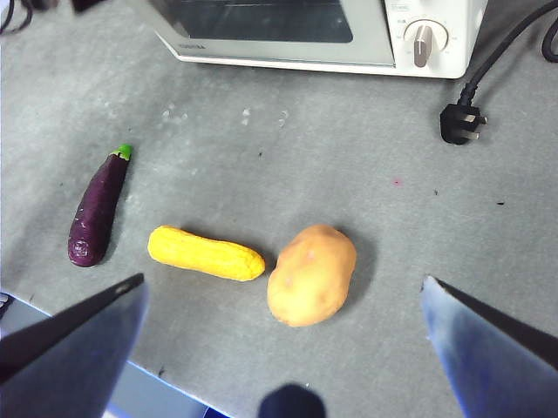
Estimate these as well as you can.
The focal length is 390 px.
real-world larger the potato @ (309, 282)/the purple eggplant @ (91, 225)	purple eggplant
the potato @ (309, 282) width estimate (cm)	6
more distant of the yellow corn cob @ (175, 247) / the potato @ (309, 282)	yellow corn cob
gripper opening for the yellow corn cob @ (175, 247) (cm)	3
